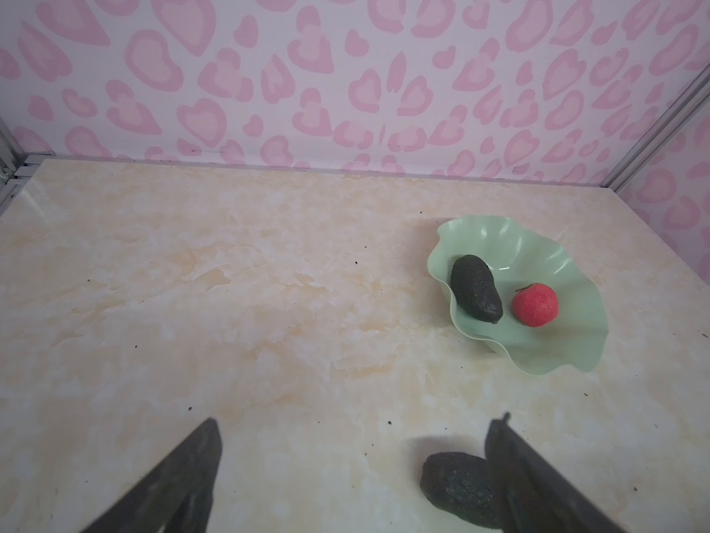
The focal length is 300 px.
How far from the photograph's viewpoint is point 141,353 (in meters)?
0.306

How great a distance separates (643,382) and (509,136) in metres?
0.443

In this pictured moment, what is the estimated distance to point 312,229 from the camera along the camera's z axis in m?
0.456

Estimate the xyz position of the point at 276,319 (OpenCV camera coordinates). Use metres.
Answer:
(-0.095, 0.059, 0.356)

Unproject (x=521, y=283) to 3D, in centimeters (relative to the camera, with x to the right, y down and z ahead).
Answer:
(24.6, 2.3, 44.7)

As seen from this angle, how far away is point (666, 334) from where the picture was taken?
0.457 metres

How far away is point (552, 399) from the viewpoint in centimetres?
35.9

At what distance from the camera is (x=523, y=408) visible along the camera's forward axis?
346mm

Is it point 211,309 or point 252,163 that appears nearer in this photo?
point 211,309

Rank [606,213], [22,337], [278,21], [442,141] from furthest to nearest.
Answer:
[606,213] → [442,141] → [278,21] → [22,337]

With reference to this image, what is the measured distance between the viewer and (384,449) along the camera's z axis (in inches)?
11.59

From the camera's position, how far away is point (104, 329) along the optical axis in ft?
1.028

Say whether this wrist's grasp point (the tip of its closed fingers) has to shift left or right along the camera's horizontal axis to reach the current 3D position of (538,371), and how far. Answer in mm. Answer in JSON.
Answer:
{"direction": "right", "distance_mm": 191}

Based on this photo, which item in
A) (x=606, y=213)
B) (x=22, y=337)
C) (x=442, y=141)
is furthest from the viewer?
(x=606, y=213)

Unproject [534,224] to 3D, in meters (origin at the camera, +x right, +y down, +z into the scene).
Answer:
(0.336, -0.073, 0.564)

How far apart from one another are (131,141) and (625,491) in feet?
2.573

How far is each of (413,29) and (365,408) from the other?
19.29 inches

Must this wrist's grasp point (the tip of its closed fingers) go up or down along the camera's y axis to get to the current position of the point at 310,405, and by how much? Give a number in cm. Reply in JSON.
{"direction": "down", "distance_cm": 8.3}

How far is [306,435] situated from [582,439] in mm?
307

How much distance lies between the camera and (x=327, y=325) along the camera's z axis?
0.363 m

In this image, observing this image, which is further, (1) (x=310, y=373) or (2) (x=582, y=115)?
(2) (x=582, y=115)

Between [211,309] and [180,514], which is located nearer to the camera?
[180,514]

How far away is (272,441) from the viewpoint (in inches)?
11.07

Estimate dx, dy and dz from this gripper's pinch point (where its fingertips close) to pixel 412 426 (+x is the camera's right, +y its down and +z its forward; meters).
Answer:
(0.062, 0.105, 0.218)

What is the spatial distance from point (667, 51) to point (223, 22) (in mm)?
739

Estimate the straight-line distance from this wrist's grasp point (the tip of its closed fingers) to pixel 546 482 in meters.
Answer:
0.053

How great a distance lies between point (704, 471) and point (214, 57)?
30.55 inches
